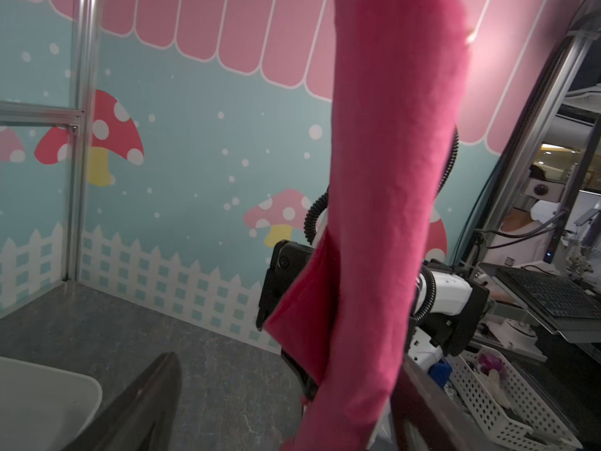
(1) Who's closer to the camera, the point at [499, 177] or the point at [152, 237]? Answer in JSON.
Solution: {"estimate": "point at [499, 177]"}
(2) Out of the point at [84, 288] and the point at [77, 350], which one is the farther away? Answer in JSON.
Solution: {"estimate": "point at [84, 288]"}
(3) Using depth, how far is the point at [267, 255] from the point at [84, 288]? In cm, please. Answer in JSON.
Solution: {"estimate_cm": 52.0}
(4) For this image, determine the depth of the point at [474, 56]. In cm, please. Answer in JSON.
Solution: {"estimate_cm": 58.4}
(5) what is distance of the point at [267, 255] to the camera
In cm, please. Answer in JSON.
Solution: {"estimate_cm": 73.2}
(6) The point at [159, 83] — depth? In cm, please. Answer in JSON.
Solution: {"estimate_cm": 63.1}
